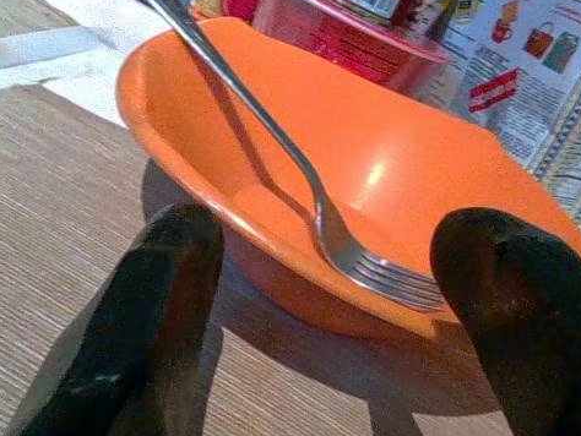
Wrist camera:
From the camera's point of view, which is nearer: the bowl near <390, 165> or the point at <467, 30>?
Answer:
the bowl near <390, 165>
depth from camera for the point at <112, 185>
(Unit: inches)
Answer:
It's 7.5 in away.
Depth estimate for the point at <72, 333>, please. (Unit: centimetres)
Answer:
Close to 6.3 cm.
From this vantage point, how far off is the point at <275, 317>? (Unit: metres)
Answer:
Approximately 0.167 m.
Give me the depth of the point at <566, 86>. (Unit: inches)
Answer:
Roughly 10.4 in.
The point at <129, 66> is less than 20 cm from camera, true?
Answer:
yep
